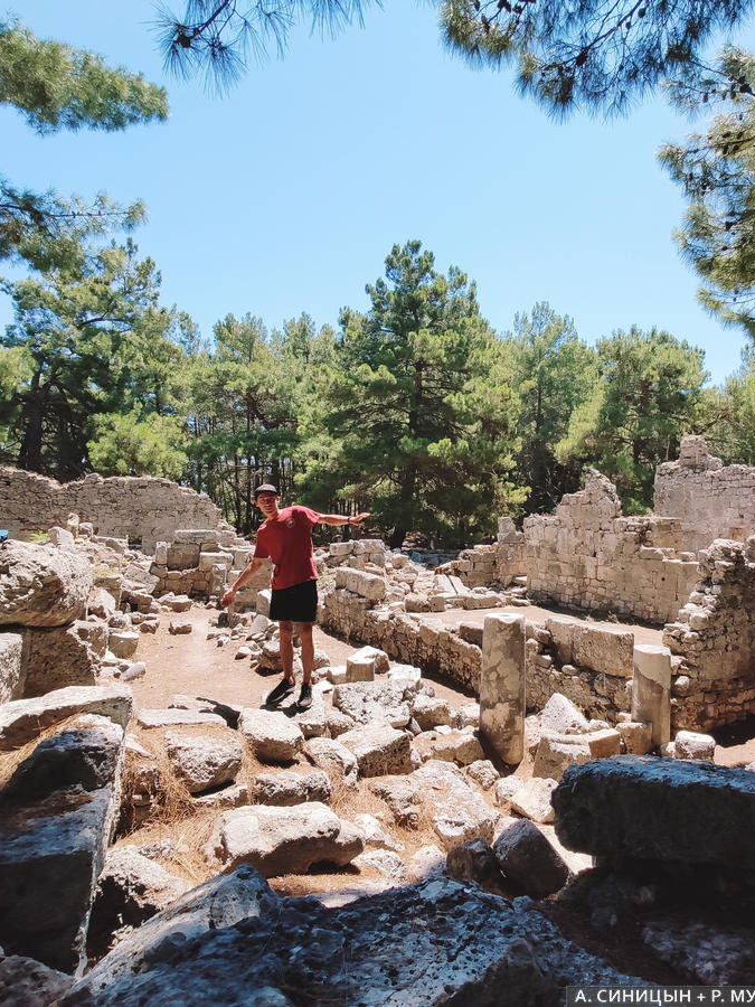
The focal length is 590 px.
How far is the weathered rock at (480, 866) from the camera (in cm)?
295.5
